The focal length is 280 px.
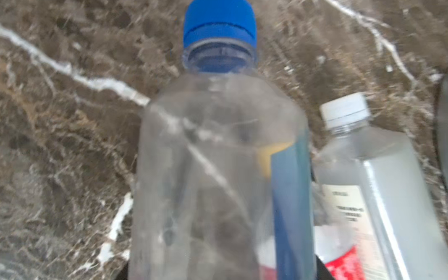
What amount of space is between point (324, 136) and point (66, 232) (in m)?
0.20

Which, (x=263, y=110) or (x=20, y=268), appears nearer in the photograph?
(x=263, y=110)

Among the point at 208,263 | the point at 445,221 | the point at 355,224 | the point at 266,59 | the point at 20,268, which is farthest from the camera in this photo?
the point at 445,221

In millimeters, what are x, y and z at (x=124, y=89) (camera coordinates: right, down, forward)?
(-65, -31, 182)

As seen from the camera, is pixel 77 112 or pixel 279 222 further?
pixel 77 112

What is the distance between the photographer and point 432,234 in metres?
0.19

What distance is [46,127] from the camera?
0.539 feet

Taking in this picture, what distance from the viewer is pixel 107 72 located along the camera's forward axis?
0.18m

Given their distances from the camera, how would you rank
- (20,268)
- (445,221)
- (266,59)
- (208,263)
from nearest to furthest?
1. (208,263)
2. (20,268)
3. (266,59)
4. (445,221)

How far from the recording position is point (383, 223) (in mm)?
181

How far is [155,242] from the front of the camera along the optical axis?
0.232ft

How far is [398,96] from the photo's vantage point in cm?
27.5

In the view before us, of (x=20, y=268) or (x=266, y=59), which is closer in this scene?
(x=20, y=268)

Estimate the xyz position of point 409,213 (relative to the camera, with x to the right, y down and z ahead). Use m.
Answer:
(0.118, 0.043, 0.185)

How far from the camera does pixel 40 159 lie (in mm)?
162

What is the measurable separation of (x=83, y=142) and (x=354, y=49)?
0.24 meters

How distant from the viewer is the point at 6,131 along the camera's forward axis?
0.516ft

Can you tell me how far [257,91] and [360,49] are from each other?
22.6cm

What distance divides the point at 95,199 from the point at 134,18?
113mm

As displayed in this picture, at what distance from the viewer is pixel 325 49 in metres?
0.25

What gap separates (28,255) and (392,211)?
213 mm

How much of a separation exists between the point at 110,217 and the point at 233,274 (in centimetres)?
12.8

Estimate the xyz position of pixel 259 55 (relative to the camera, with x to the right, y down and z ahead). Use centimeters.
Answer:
(2.9, -6.4, 22.2)
